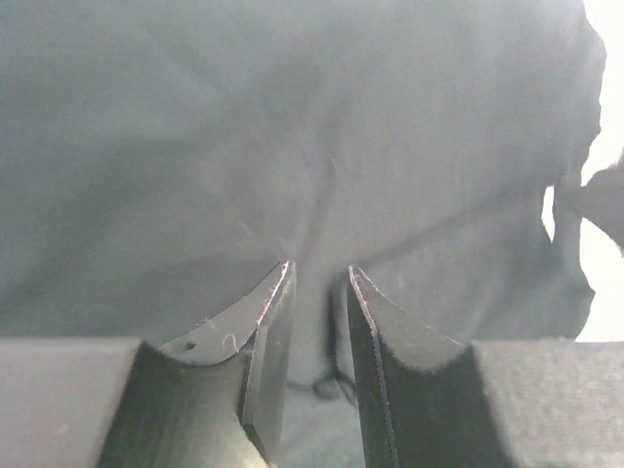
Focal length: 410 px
Input: Advance the TCP 14 centimetres along its approach direction: would it remain short of the black cloth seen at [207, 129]? Write 1 for yes and 0 for no.
Output: 0
Input: In which direction and by how much should the end effector translate sideways to align with the black cloth?
Output: Left 5.1 centimetres.
